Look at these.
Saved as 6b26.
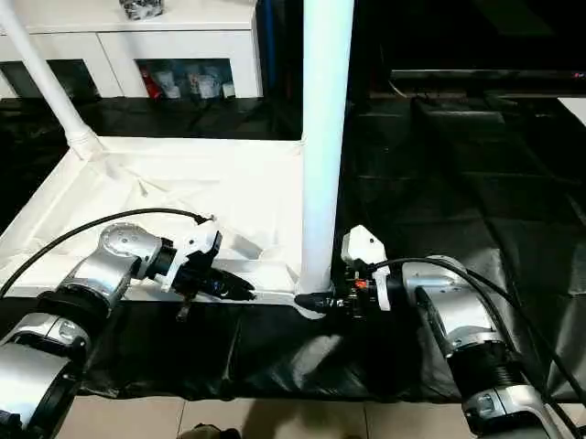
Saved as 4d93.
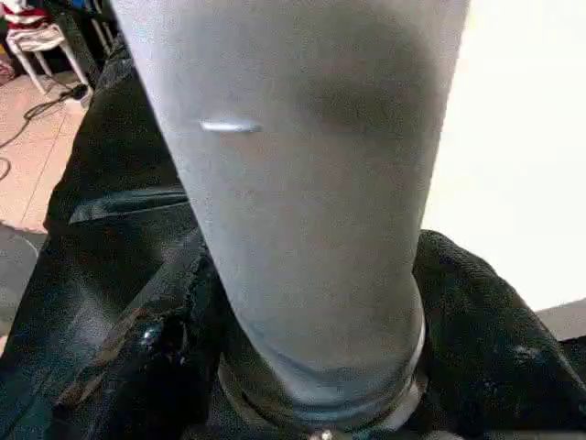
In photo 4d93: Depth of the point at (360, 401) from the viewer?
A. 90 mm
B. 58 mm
A
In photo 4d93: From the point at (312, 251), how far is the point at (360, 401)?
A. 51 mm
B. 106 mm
A
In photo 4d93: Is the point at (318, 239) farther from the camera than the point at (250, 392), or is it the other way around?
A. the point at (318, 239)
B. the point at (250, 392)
B
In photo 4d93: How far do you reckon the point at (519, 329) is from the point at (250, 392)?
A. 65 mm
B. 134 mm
A
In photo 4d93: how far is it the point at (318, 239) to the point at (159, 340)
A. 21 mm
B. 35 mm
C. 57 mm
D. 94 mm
B
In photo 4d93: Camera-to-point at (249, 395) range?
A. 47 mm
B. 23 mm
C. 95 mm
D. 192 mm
C
